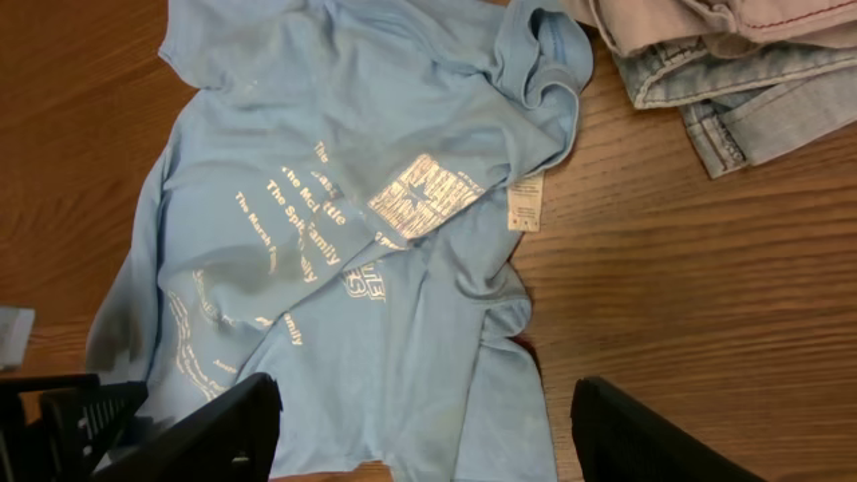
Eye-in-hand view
fingertips to the blue fabric located at (316, 272) under 40 centimetres? Reply YES or NO. YES
Check the distance from my fingertips to the white tag located at (525, 192). (Unit: centimeters) 21.2 centimetres
